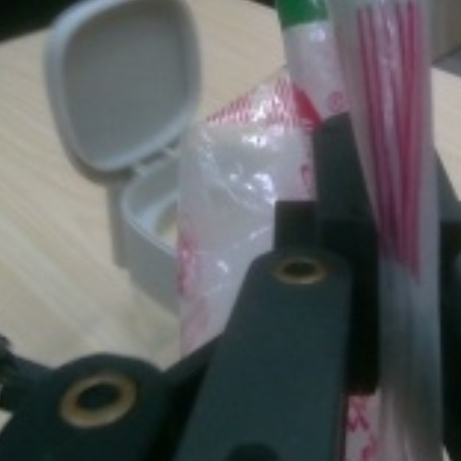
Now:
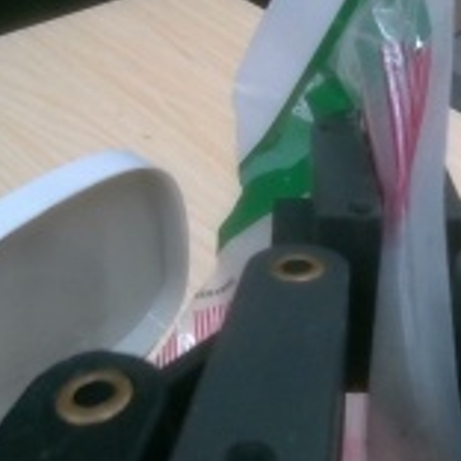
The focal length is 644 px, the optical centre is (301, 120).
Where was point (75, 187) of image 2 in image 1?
[139, 1]
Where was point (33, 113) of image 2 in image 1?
hidden
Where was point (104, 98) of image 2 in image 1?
hidden
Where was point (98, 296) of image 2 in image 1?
[152, 94]
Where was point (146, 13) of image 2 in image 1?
hidden
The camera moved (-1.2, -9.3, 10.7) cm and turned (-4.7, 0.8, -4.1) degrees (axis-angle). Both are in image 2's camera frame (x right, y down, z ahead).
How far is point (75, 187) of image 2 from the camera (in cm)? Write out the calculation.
In image 1: (139, 1)
Lens distortion: small
Corrected for the turn = (139, 1) rotated by (4.7, -0.8, 4.1) degrees = (137, -67)
Parallax in y = -67 - 187 = -254 px
Pixels from centre = -67 - 120 = -187 px
Depth = (focal length · move down - pixels from centre · move ahead) / parallax = (644 · (-9.3) - (-187) · 10.7) / (-254) = (-5989.2 - (-2000.9)) / (-254) = -3988.3 / (-254) = 15.7 cm
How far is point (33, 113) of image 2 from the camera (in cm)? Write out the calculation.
In image 1: hidden, so can't triangulate
Estimated depth ≈ 46.6 cm
